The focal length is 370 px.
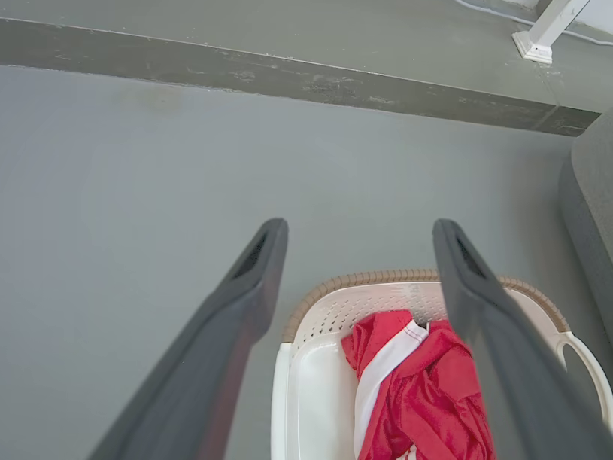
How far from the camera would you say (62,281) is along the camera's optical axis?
1.341 ft

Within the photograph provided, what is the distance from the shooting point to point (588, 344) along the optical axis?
46.6 cm

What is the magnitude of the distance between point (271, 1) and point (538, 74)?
500 mm

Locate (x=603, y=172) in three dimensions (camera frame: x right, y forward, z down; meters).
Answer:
(0.389, 0.435, -0.074)

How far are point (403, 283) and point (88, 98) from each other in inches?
18.78

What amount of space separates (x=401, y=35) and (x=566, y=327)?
1.668ft

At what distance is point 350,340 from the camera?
40.9cm

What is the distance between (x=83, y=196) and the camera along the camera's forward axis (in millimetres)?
452

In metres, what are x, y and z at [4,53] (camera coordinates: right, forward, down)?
(-0.393, 0.492, -0.230)

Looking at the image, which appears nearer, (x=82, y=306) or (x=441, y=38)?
(x=82, y=306)

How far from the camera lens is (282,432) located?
249 mm

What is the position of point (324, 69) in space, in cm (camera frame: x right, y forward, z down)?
(2.6, 52.8, -23.5)

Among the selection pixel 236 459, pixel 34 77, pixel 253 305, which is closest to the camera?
pixel 253 305

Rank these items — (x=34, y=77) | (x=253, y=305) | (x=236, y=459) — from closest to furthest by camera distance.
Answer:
(x=253, y=305)
(x=236, y=459)
(x=34, y=77)

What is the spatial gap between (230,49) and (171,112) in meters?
0.12

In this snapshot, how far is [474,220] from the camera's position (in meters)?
0.54

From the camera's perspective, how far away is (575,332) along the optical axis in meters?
0.47

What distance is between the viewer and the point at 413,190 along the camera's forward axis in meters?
0.54

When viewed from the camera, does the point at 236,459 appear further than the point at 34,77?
No

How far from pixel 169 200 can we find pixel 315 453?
0.33 meters

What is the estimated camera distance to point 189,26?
0.51 meters

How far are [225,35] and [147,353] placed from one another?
0.41 metres

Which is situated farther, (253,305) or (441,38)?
(441,38)
